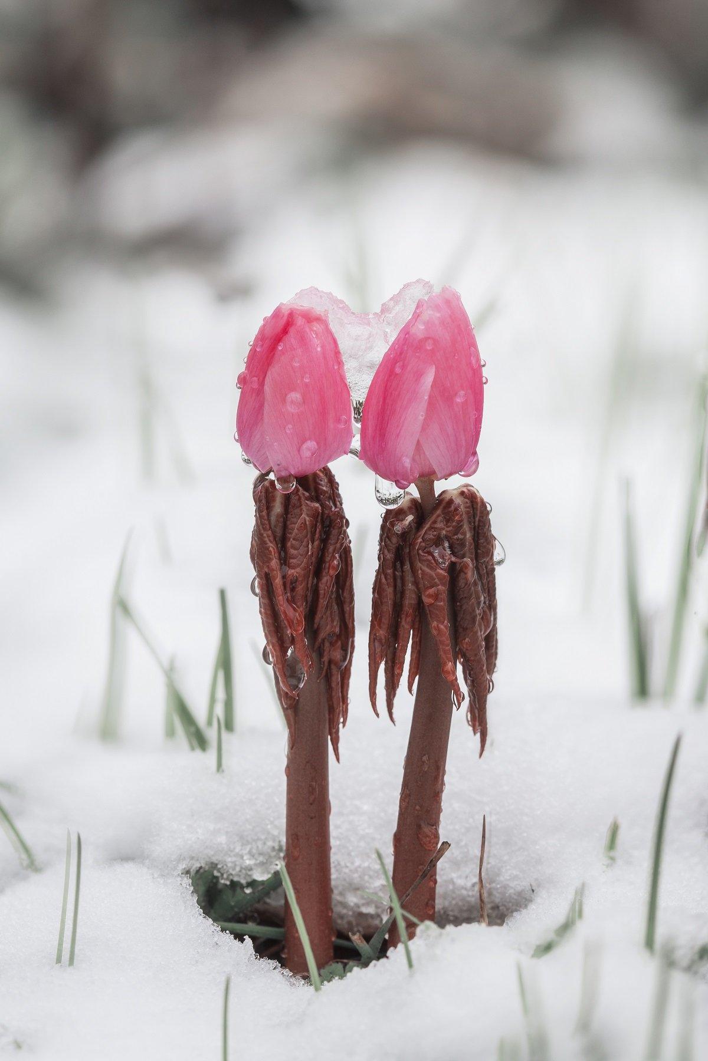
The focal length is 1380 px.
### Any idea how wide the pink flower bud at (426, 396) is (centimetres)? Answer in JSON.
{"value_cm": 2}

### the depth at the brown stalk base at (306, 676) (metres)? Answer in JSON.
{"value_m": 0.26}

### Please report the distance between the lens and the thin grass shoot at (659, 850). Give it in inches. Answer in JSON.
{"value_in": 9}

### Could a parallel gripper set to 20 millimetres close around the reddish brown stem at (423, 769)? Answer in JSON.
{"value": true}

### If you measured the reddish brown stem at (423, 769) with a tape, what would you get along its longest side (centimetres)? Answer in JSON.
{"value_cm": 9}

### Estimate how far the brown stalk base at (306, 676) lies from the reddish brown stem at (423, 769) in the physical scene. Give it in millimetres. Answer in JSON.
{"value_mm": 29}

